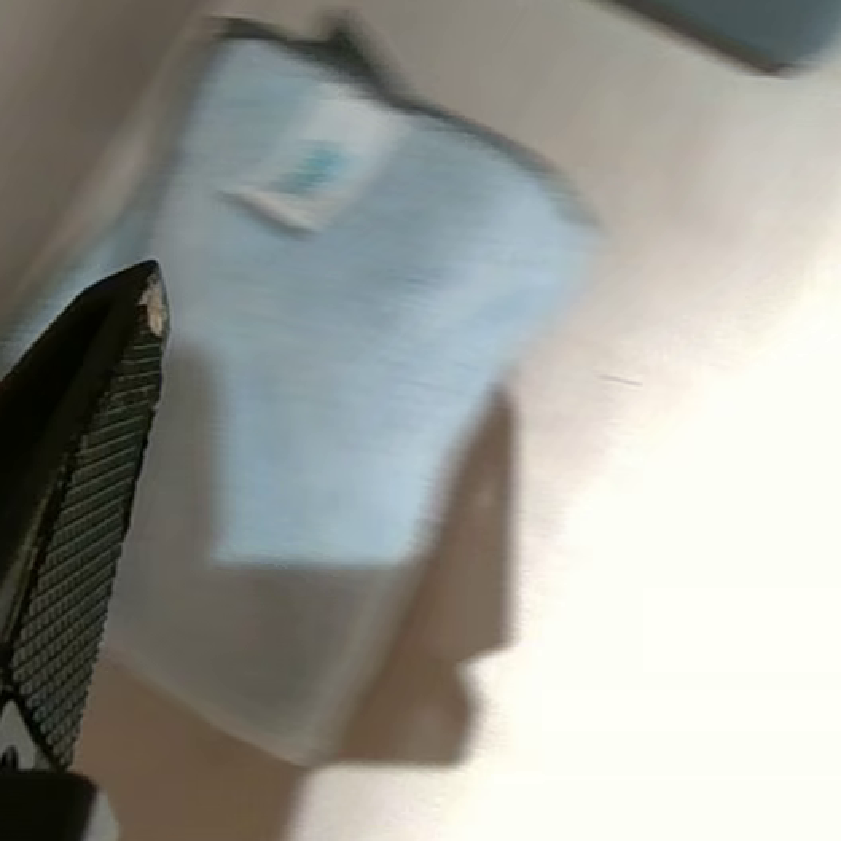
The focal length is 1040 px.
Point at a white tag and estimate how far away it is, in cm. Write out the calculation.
Location: (322, 166)
Edges: (273, 218), (377, 100)
Apparent size = sqrt((377 - 273)^2 + (218 - 100)^2) = 157 px
Real size ≈ 3.7 cm
Depth = focal length * real size / apparent size = 1040 * 3.7 / 157 = 24.5 cm
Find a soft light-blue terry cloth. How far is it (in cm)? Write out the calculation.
Location: (365, 238)
Edges: (116, 650), (406, 101)
Apparent size = sqrt((406 - 116)^2 + (650 - 101)^2) = 621 px
Real size ≈ 15.0 cm
Depth = focal length * real size / apparent size = 1040 * 15.0 / 621 = 25.1 cm
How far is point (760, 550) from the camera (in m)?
0.265
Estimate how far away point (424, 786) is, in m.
0.251
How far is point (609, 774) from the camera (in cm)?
25.3
